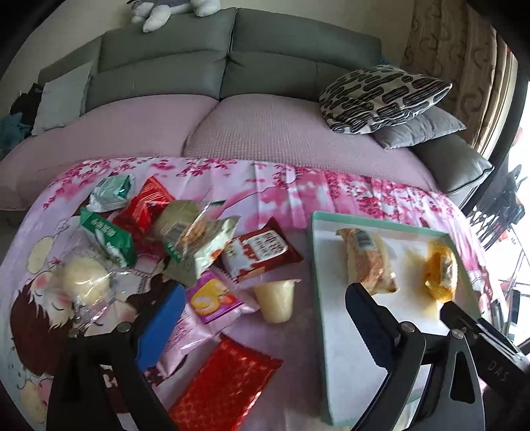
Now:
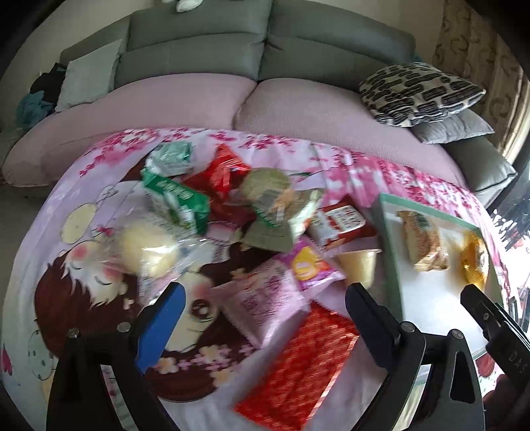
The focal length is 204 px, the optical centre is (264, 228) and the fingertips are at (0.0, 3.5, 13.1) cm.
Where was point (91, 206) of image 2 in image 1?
[50, 239]
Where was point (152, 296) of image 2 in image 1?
[86, 322]
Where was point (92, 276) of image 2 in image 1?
[50, 303]
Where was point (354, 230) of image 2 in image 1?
[273, 258]
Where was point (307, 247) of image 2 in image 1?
[214, 280]
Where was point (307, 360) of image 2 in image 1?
[216, 390]
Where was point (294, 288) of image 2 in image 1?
[195, 322]
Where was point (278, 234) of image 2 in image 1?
[185, 268]
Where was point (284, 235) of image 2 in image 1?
[189, 269]
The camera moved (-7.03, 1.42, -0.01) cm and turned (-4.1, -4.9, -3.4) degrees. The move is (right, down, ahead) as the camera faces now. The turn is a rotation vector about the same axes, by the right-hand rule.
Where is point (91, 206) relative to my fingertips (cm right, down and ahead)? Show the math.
Same point in image 1: (50, 239)
Lens distortion: too large to triangulate
Estimated depth ≈ 19.5 cm
Right of the camera ≈ -22.6 cm
Down from the camera ≈ -2.8 cm
From the fingertips = (right, down, depth) - fingertips = (-22.6, -2.8, 19.5) - (0.0, 3.5, 13.1) = (-22.6, -6.3, 6.4) cm
Between the fingers? no
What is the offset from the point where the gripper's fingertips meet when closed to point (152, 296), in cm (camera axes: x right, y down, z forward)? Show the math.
Same point in image 1: (86, 322)
Lens distortion: too large to triangulate
Estimated depth ≈ 14.3 cm
Right of the camera ≈ -9.2 cm
Down from the camera ≈ 5.7 cm
From the fingertips = (right, down, depth) - fingertips = (-9.2, 5.7, 14.3) - (0.0, 3.5, 13.1) = (-9.2, 2.2, 1.2) cm
Between the fingers? no
